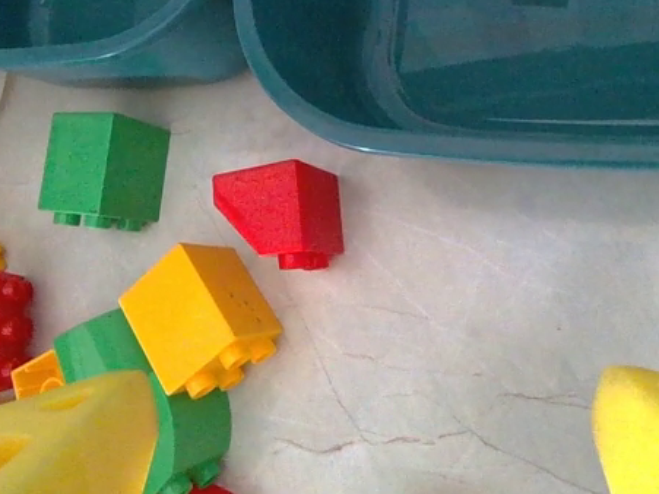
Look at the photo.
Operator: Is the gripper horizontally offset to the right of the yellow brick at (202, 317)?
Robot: yes
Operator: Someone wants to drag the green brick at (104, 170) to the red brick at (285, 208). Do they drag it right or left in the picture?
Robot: right
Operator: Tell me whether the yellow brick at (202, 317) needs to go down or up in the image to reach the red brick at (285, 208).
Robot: up
